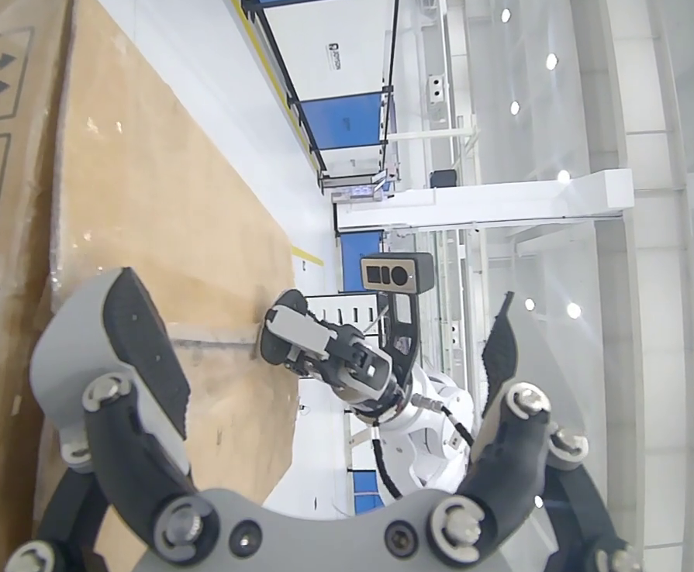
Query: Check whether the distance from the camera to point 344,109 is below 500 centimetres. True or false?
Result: True.
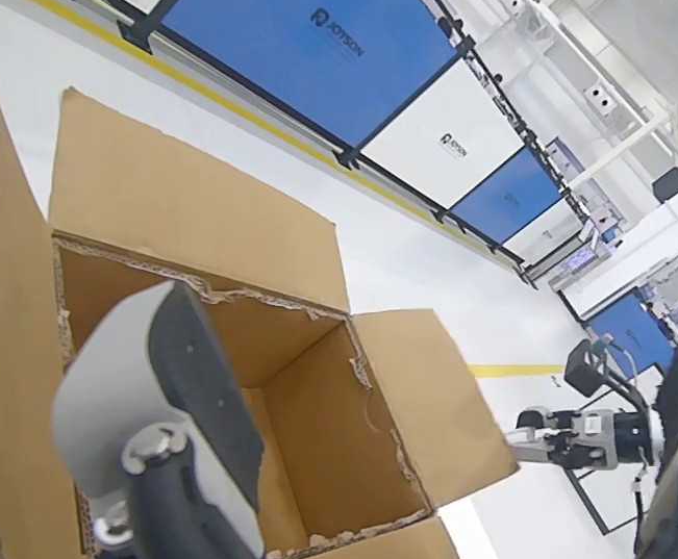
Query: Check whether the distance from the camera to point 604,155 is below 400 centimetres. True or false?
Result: False.
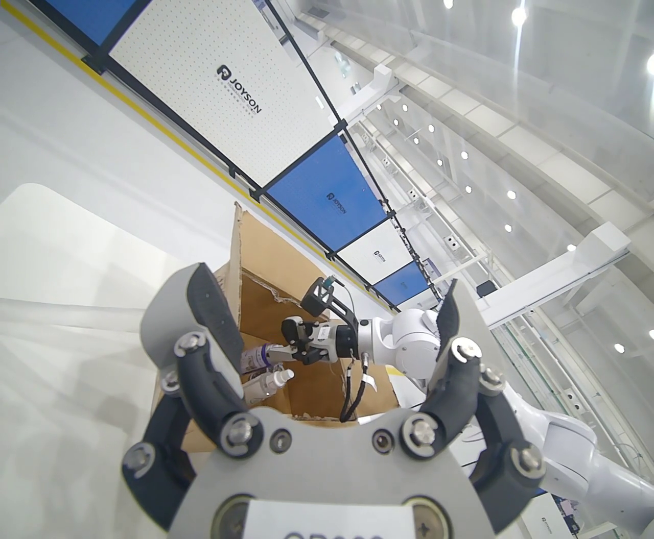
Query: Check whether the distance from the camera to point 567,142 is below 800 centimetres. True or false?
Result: True.
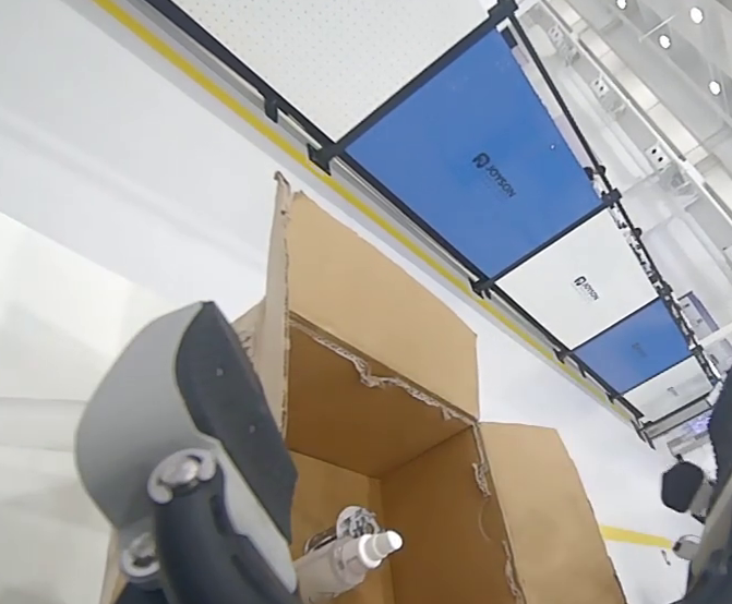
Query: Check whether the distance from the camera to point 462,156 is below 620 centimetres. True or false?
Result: True.
